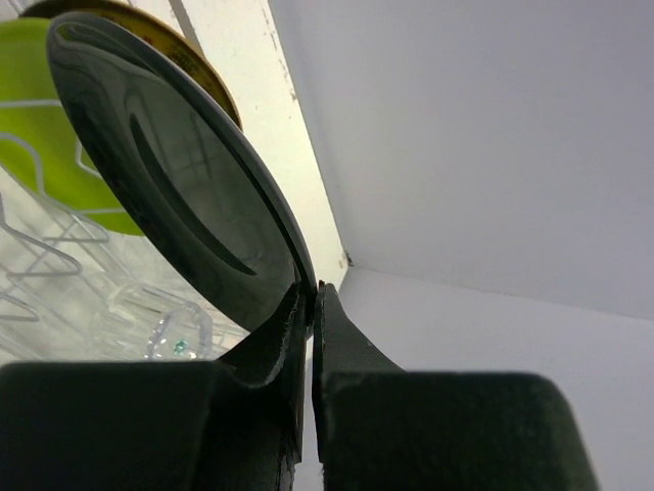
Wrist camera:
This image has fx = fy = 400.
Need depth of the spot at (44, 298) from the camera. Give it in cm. 29.9
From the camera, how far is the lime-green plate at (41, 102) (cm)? 21.7
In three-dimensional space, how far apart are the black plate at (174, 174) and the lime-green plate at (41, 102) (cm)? 13.0
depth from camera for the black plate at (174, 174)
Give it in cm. 15.2
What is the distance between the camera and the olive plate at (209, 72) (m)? 0.234
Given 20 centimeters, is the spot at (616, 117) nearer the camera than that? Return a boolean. False
